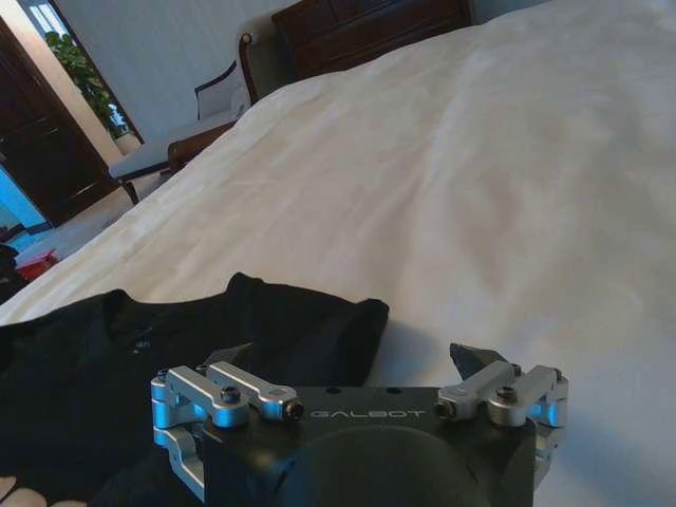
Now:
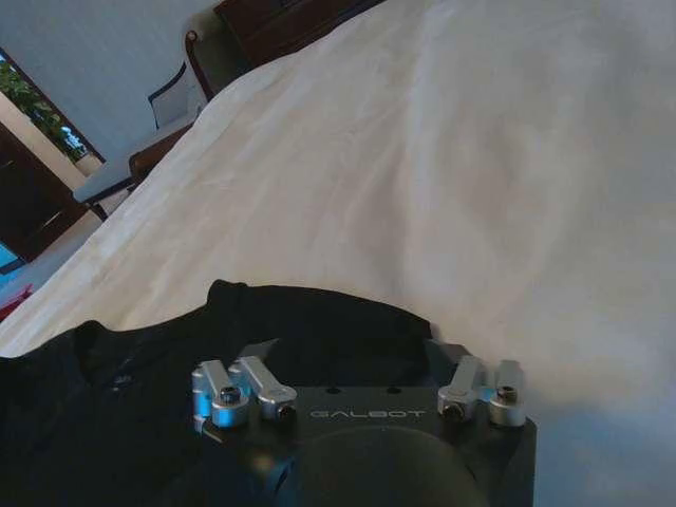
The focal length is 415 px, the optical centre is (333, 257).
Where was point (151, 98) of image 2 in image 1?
[197, 90]
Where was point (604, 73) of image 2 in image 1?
[606, 146]
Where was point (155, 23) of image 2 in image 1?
[214, 21]
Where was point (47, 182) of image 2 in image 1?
[85, 154]
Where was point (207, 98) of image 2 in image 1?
[251, 100]
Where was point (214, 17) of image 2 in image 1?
[271, 23]
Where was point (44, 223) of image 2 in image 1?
[76, 192]
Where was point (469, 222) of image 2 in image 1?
[463, 257]
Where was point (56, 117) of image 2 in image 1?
[105, 94]
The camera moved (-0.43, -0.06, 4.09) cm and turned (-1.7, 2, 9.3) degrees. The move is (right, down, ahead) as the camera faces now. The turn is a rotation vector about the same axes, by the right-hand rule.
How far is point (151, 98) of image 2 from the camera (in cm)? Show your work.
In image 1: (197, 90)
Lens distortion: small
Without the rotation = (197, 90) rotated by (1.7, -2, -9.3) degrees = (152, 99)
Parallax in x = 152 - 151 = 1 px, too small to triangulate
Depth ≈ 340.0 cm
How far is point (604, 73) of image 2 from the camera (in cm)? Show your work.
In image 1: (606, 146)
Lens distortion: small
Without the rotation = (606, 146) rotated by (1.7, -2, -9.3) degrees = (566, 94)
Parallax in x = 566 - 604 = -38 px
Pixels from centre = 566 - 333 = 233 px
Depth = (focal length · move right - pixels from centre · move ahead) / parallax = (415 · (-0.43) - 233 · 4.09) / (-38) = (-178.45 - 952.97) / (-38) = -1131.42 / (-38) = 29.8 cm
